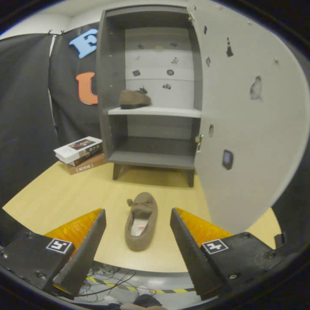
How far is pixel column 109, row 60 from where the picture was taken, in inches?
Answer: 16.1 in
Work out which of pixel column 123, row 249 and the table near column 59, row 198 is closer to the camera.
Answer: pixel column 123, row 249
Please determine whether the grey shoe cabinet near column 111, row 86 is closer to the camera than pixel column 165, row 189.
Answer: yes
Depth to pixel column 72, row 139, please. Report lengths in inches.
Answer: 38.1 in
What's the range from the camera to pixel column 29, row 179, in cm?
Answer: 71.3 cm
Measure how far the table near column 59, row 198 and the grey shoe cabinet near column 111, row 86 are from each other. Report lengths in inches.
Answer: 22.4 in
